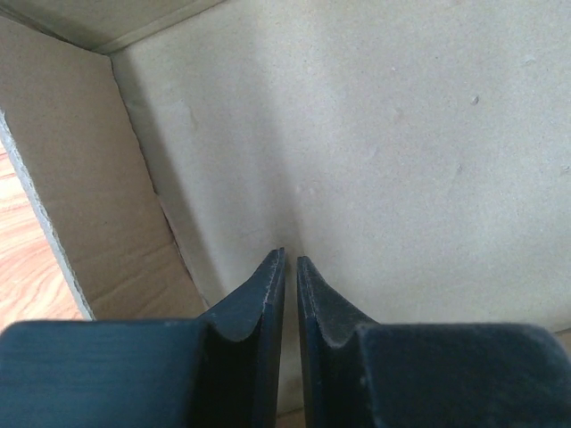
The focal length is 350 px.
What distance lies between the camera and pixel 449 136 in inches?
5.48

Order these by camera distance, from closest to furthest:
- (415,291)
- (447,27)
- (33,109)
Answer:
(33,109) < (447,27) < (415,291)

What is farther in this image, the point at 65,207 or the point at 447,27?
the point at 447,27

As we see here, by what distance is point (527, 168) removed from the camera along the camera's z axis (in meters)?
0.140

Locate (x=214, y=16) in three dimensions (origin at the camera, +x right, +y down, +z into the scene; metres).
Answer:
(-0.030, -0.079, 0.136)

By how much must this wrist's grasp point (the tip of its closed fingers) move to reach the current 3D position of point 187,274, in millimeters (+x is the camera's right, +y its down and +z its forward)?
(-45, 7, 5)

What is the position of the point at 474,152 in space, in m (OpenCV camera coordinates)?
(0.074, -0.026, 0.140)

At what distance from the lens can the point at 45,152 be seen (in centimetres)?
9.8

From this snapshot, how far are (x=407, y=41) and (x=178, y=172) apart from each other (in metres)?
0.106

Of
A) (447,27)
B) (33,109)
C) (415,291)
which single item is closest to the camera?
(33,109)

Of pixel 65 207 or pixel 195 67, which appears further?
pixel 195 67

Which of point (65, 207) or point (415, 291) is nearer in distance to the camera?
point (65, 207)

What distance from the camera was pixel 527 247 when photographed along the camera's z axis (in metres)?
0.146

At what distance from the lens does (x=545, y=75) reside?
13.3cm

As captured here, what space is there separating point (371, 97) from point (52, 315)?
7.01 inches

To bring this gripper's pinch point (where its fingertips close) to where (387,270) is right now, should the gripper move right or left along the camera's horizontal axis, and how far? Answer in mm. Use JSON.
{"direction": "right", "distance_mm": 43}

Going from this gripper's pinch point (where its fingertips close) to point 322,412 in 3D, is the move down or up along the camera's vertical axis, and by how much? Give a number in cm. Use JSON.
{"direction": "down", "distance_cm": 1.7}

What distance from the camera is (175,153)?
146mm

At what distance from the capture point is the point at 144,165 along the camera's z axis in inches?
5.74

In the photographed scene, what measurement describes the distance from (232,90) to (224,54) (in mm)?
14

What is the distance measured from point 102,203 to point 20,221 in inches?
3.05

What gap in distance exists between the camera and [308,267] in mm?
123

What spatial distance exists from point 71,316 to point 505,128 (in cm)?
21.0

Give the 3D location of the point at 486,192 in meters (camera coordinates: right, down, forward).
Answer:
(0.081, -0.010, 0.142)

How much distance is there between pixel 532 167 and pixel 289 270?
10.9 centimetres

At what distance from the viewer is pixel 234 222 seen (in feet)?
0.495

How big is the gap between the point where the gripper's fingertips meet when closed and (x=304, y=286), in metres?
0.044
